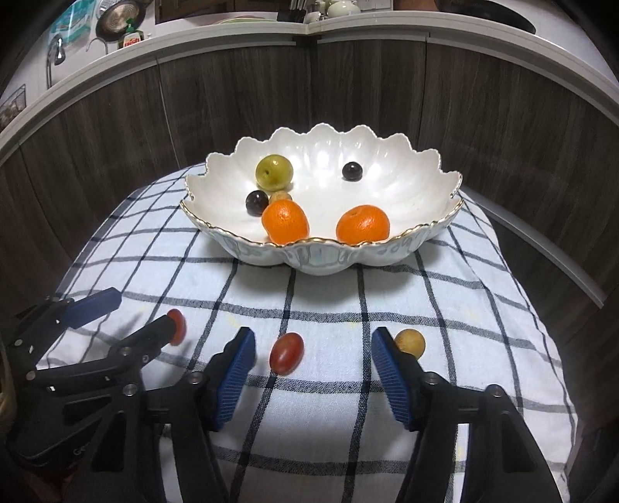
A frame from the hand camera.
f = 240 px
The estimated depth of the surface at 281,211 from the camera is 0.193 metres.
The estimated depth of the surface at 378,103 from the camera is 0.472 metres.
From where the picture was taken, the surface at 219,83 is about 0.434 metres away.
As the crow flies, the surface at 458,282 to the surface at 378,103 is 0.507 metres.
